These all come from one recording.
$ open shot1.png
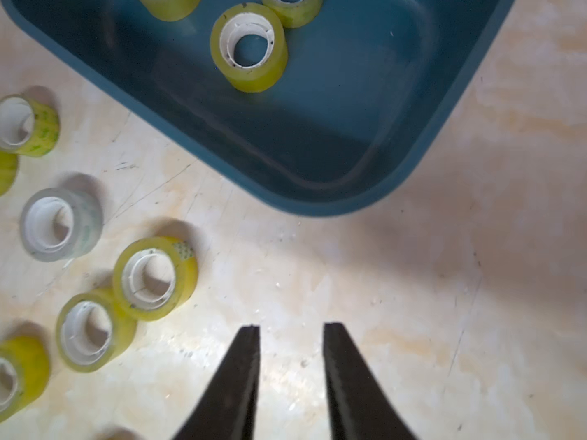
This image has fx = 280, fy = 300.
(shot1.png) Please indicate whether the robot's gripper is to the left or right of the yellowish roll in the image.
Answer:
right
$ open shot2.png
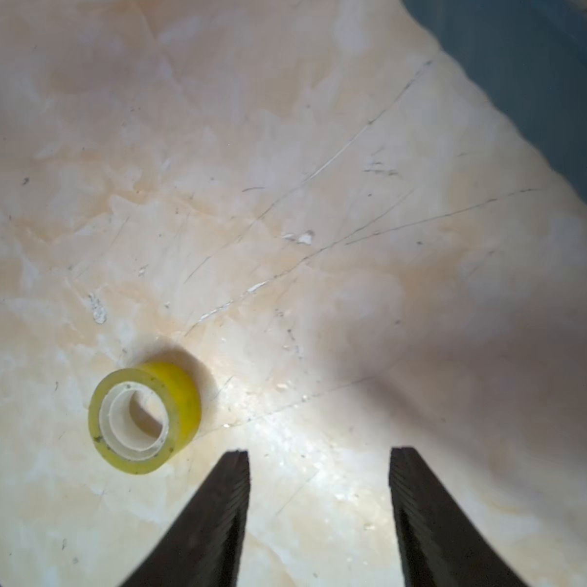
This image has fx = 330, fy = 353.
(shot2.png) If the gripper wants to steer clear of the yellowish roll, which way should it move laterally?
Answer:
right
